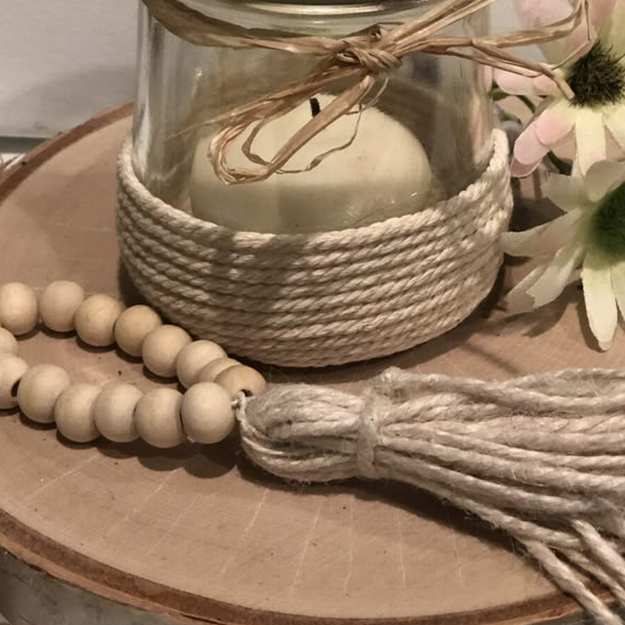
Prompt: need width of the wooden bead at [160, 417]
(in cm)
Response: about 1.1 centimetres

Prompt: Estimate depth: the wooden bead at [160, 417]. (in cm)
Response: about 29.9 centimetres

Prompt: How far would I have to move to get from the raffia bow at [361, 60] to the white candle at [325, 186] in a straight line? (in cm)
Response: about 2.9 centimetres

Prompt: Quick one: the white candle or the raffia bow, which is bigger?
Response: the raffia bow

Prompt: camera to the raffia bow distance pls
(in cm)
Response: about 28.7 centimetres

